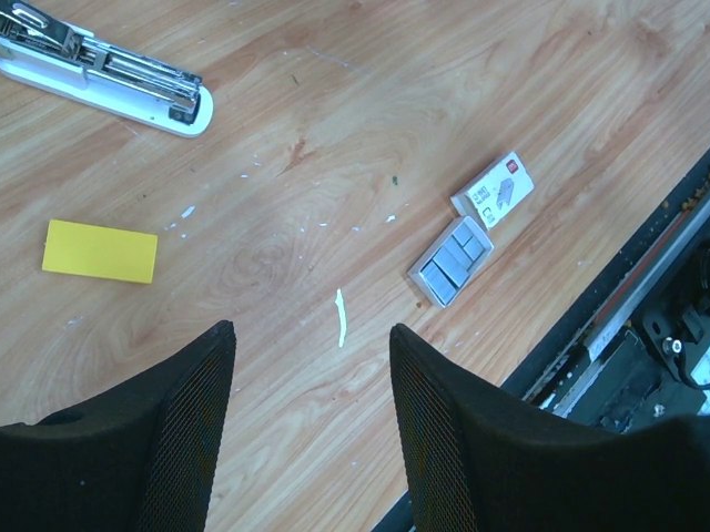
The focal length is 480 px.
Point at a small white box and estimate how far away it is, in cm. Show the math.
Pixel: (495, 193)
Endpoints: (480, 175), (509, 211)
Apparent size = √((509 - 480)² + (211 - 175)²) = 46 px
Actual size ≈ 3.2 cm
Distance from the camera = focal length · actual size / apparent size = 480 · 3.2 / 46 = 33.4 cm
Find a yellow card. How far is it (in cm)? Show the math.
Pixel: (90, 249)
Endpoints: (96, 276), (103, 228)
Apparent size = √((103 - 96)² + (276 - 228)²) = 49 px
Actual size ≈ 2.4 cm
Distance from the camera = focal length · actual size / apparent size = 480 · 2.4 / 49 = 23.5 cm
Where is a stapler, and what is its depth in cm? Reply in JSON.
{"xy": [47, 52], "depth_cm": 21.4}
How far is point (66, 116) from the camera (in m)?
0.242
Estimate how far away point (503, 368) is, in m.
0.327
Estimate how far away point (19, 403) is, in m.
0.224
